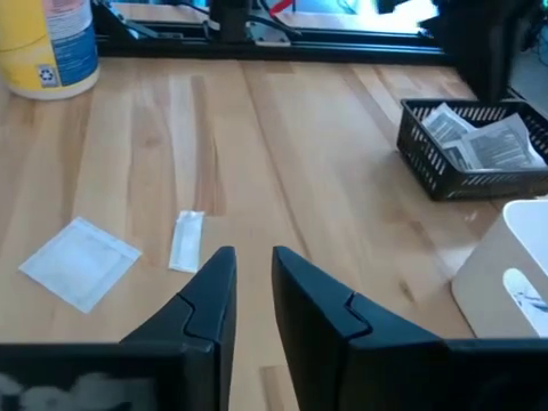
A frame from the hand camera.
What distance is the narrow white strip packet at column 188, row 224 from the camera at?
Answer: about 30.9 cm
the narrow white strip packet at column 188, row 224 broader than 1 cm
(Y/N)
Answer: Y
